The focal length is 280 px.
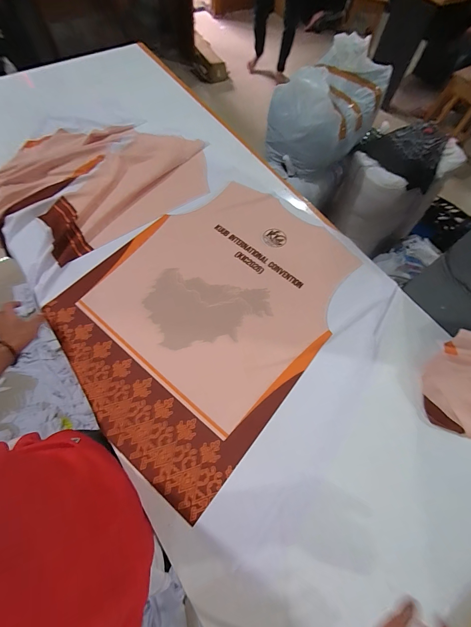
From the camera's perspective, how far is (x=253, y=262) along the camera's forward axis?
2.526 feet

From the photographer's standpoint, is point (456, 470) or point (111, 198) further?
point (111, 198)

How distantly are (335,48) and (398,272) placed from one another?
915mm

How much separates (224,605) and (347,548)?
23.2 cm

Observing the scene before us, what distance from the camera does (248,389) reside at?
24.78 inches

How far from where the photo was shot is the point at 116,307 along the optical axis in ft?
2.286

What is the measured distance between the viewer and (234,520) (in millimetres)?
533

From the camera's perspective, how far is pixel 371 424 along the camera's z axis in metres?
0.607

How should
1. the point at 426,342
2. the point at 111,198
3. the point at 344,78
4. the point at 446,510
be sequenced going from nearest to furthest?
the point at 446,510 < the point at 426,342 < the point at 111,198 < the point at 344,78

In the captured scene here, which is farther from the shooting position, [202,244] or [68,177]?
[68,177]

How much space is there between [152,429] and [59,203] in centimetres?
68.3

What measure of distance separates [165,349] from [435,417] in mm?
615

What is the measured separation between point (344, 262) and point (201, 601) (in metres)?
0.772

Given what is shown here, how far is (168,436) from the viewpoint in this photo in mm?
583

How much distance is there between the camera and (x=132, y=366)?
640 millimetres

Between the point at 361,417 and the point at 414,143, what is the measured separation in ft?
3.966

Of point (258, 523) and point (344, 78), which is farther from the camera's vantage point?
point (344, 78)

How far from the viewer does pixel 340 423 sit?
2.010ft

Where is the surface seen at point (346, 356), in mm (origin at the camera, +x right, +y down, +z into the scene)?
(260, 102, 669)

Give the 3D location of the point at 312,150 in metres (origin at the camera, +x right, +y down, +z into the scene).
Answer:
(0.279, -0.596, 1.038)

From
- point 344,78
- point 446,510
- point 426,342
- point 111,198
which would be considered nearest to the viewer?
point 446,510

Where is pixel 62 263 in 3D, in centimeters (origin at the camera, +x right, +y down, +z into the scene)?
(-46.0, -13.3, 75.5)

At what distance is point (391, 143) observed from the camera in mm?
1232
